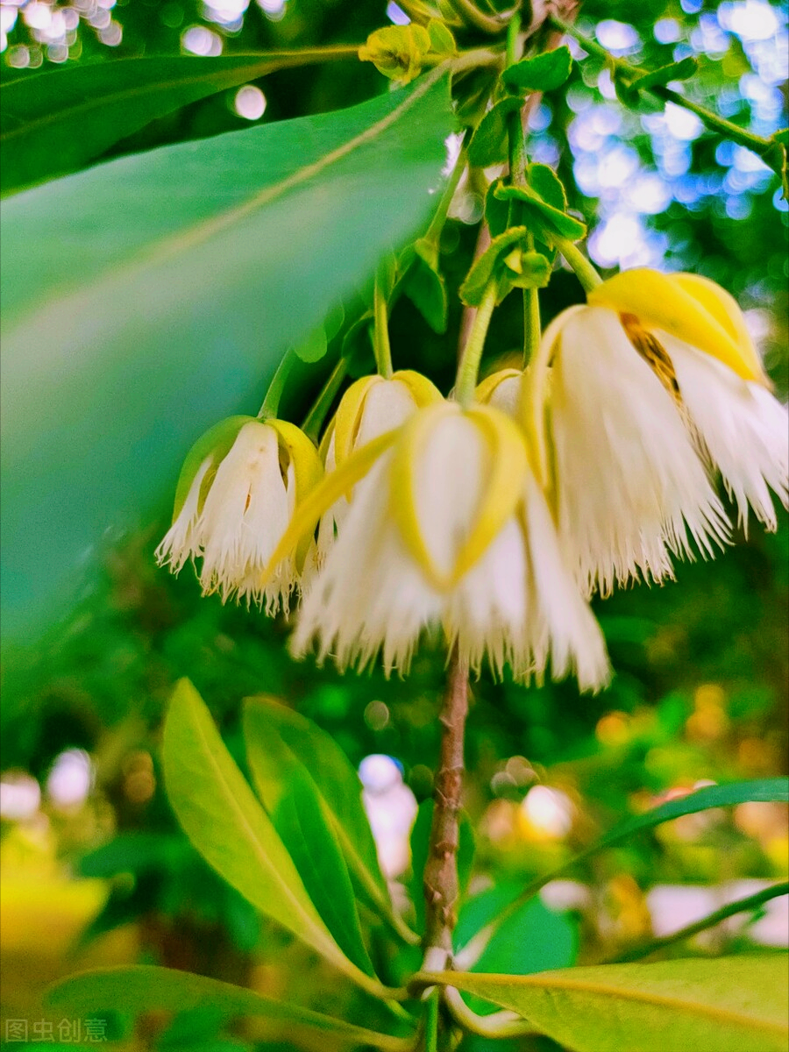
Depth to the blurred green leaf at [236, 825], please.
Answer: The distance from the camera to the blurred green leaf at [236, 825] is 6.7 inches.
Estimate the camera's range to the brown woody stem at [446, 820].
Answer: The brown woody stem at [446, 820] lies at roughly 6.4 inches from the camera.
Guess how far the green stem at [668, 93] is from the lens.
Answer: In this image, the depth of the green stem at [668, 93] is roughly 6.7 inches.
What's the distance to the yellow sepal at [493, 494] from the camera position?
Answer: The distance from the camera to the yellow sepal at [493, 494] is 4.4 inches.
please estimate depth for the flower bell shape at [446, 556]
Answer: The camera depth at the flower bell shape at [446, 556] is 4.4 inches.
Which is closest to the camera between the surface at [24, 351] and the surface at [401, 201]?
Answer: Of the surface at [24, 351] and the surface at [401, 201], the shallower in depth is the surface at [24, 351].
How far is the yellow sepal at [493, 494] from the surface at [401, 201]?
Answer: Between the yellow sepal at [493, 494] and the surface at [401, 201], the distance is 1.3 inches.
